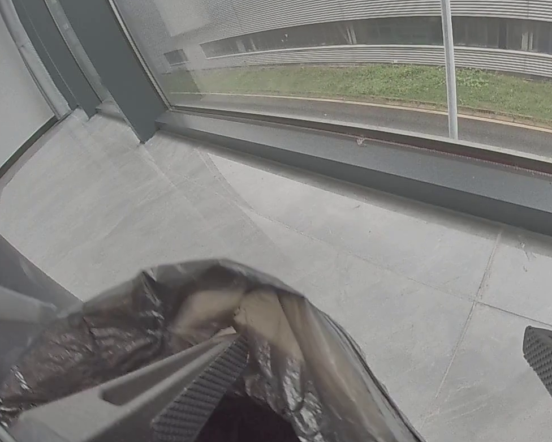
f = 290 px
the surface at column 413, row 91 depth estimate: 36.4 cm.
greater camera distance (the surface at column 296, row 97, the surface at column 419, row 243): The surface at column 296, row 97.
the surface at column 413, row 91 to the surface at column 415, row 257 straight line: 24.1 cm.
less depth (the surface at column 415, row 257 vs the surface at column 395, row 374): The surface at column 395, row 374.
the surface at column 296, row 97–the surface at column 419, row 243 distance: 37.2 cm.
